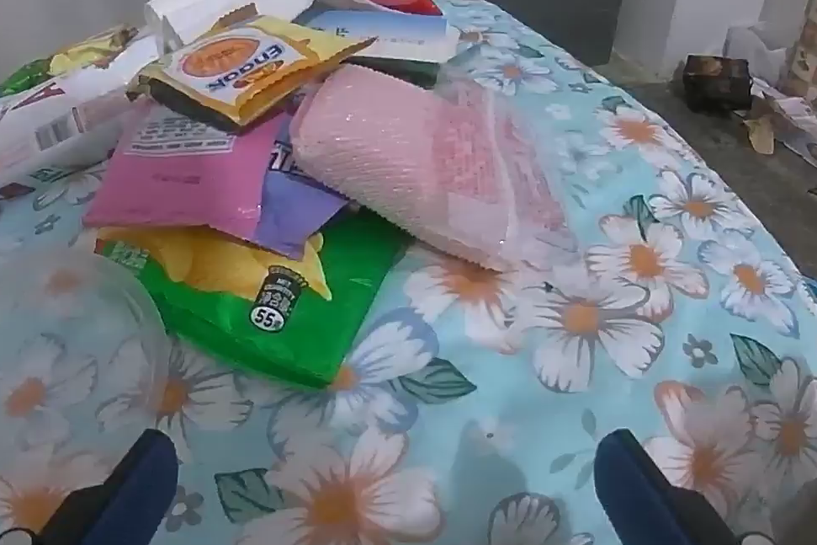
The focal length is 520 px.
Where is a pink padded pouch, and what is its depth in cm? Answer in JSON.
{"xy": [431, 168], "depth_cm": 18.8}
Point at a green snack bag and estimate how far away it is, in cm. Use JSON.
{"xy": [288, 319], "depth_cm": 17.4}
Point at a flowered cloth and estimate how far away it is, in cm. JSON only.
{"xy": [464, 488], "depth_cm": 14.8}
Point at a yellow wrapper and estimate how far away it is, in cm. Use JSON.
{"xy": [254, 66], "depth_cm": 22.7}
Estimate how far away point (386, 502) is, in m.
0.146
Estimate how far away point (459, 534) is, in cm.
14.0
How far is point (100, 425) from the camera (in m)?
0.177
